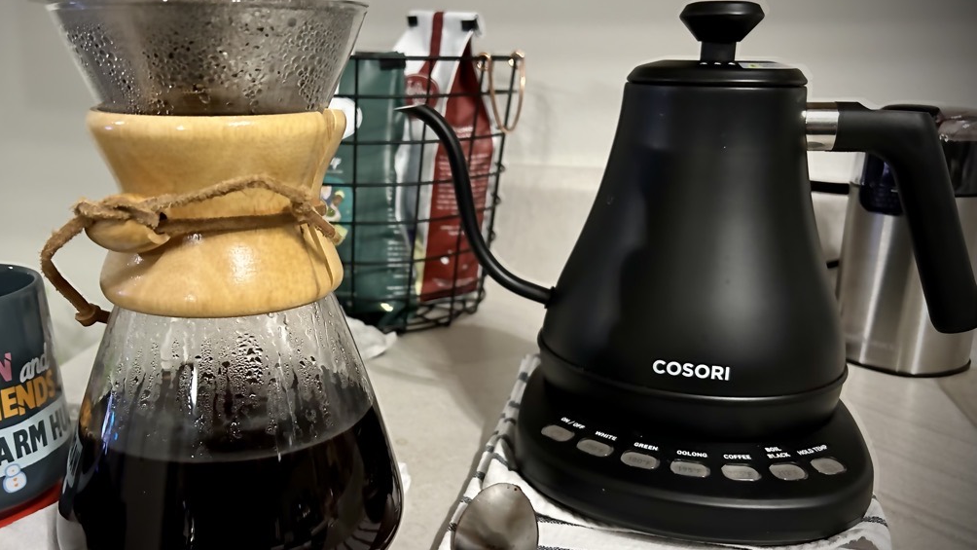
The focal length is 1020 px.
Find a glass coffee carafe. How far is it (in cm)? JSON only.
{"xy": [219, 313], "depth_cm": 36.6}
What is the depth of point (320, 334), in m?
0.42
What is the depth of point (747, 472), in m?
0.44
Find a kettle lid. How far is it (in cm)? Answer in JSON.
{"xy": [719, 51], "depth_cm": 45.6}
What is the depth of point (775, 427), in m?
0.45
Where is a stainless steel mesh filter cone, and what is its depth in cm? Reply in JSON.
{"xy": [208, 50], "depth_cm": 36.1}
